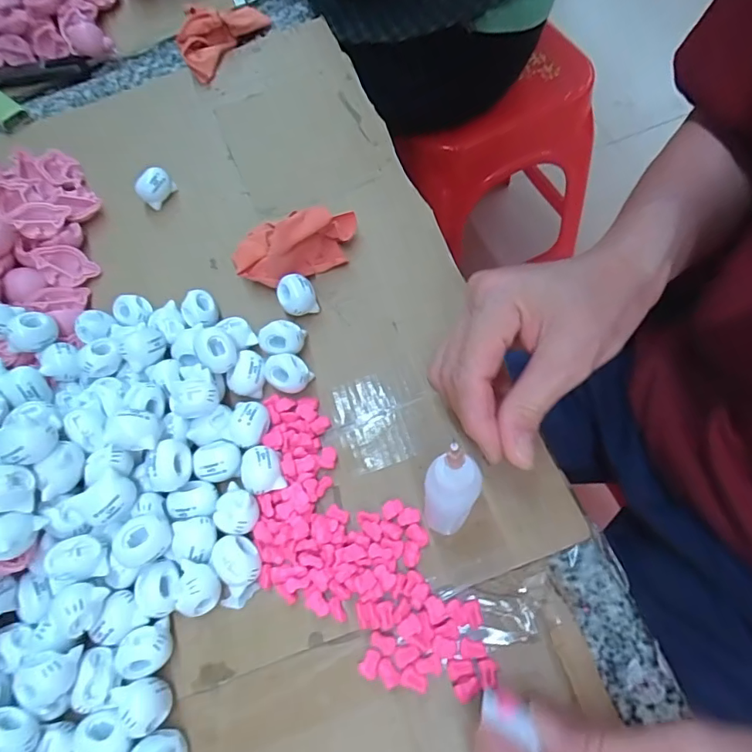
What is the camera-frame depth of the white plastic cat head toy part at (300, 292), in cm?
30.5
